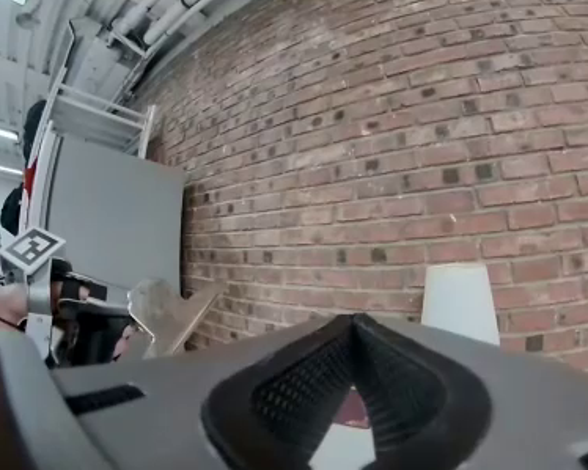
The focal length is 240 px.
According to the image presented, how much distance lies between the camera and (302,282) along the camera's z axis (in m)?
0.70

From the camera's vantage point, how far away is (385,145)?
0.55 metres

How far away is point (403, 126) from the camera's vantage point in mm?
524

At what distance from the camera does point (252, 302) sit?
0.82m

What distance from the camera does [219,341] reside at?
93.7 cm

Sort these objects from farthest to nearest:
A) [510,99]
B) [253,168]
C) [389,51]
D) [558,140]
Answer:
1. [253,168]
2. [389,51]
3. [510,99]
4. [558,140]

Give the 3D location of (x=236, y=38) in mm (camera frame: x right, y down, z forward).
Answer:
(-354, -998, 1010)

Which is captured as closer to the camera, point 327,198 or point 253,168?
point 327,198

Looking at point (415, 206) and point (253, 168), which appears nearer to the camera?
point (415, 206)

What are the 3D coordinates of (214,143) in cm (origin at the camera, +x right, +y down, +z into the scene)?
(-35.8, -38.6, 99.7)

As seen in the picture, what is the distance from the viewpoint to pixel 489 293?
31.8cm

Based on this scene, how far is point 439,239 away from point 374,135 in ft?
1.06

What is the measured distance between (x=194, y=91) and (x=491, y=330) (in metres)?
1.57

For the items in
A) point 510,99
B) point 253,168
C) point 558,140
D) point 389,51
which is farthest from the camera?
point 253,168

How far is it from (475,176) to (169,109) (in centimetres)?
167.4

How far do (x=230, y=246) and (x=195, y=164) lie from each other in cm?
46.4

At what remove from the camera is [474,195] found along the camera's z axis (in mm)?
428

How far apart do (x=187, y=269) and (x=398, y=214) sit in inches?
36.40

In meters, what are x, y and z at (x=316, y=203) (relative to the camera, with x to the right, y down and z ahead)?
(0.064, -0.090, 0.677)

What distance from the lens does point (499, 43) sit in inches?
13.68

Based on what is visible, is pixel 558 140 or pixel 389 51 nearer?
pixel 558 140

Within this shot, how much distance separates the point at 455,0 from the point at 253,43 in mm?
875

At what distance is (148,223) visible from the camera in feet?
2.85
